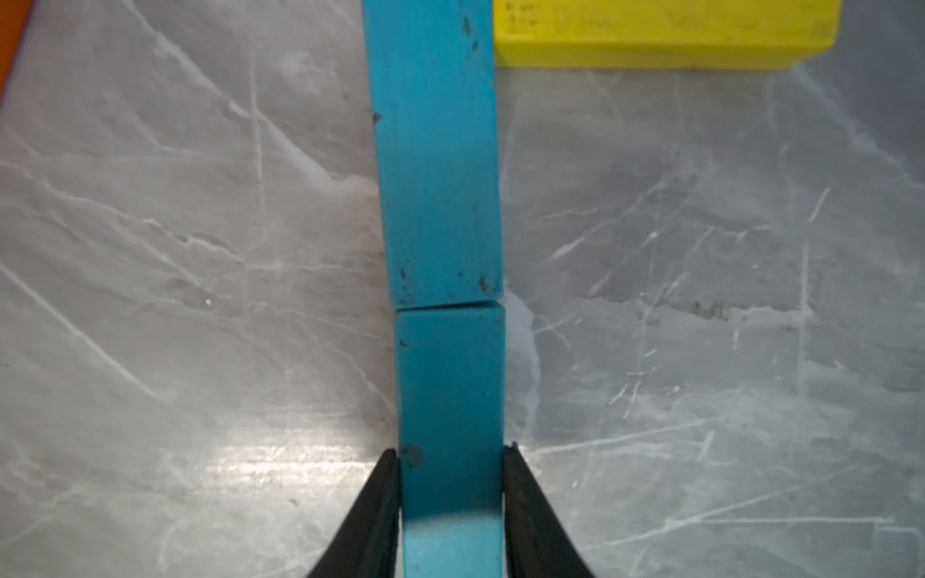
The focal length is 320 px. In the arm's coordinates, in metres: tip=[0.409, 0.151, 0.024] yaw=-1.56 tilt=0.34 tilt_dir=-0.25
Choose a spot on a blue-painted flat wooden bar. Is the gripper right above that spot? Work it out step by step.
Blue-painted flat wooden bar: pixel (451, 400)
Going straight down, the gripper lands at: (454, 467)
Gap right in the image: about -0.002 m
Gap up in the image: about 0.023 m
Image right, in the arm's axes = (cos(yaw), sin(yaw)) = (cos(-1.56), sin(-1.56)) = (0.011, -1.000)
Image up, in the arm's axes = (-sin(yaw), cos(yaw)) = (1.000, 0.011)
Move = gap right * image right + gap up * image up = -0.002 * (0.011, -1.000) + 0.023 * (1.000, 0.011) = (0.023, 0.002) m
Target = tip + move = (0.409, 0.151) + (0.023, 0.002) = (0.432, 0.153) m
Distance to move = sqrt(0.023^2 + 0.002^2) = 0.023 m
Lined up (within 0.02 m)? 0.023 >= 0.02, so no
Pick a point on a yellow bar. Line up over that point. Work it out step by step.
Yellow bar: pixel (651, 35)
Going straight down, the gripper lands at: (454, 467)
Gap right in the image: about 0.046 m
Gap up in the image: about 0.109 m
Image right, in the arm's axes = (cos(yaw), sin(yaw)) = (cos(-1.56), sin(-1.56)) = (0.011, -1.000)
Image up, in the arm's axes = (-sin(yaw), cos(yaw)) = (1.000, 0.011)
Move = gap right * image right + gap up * image up = 0.046 * (0.011, -1.000) + 0.109 * (1.000, 0.011) = (0.110, -0.045) m
Target = tip + move = (0.409, 0.151) + (0.110, -0.045) = (0.519, 0.106) m
Distance to move = sqrt(0.110^2 + (-0.045)^2) = 0.119 m
Lined up before the move (within 0.02 m)? 0.119 >= 0.02, so no
